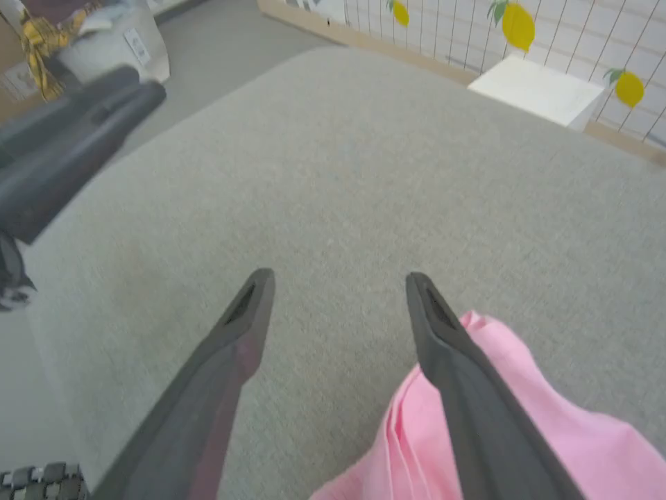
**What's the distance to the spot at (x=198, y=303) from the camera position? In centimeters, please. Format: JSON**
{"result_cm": 24.4}

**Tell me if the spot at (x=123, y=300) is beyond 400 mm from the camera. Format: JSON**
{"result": false}

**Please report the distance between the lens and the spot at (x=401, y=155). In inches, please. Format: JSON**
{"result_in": 11.2}

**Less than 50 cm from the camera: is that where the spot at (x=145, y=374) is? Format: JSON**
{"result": true}

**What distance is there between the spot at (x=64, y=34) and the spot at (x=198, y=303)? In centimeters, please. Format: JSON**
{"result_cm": 128.5}

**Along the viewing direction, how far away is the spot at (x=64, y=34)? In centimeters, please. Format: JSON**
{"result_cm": 101.6}

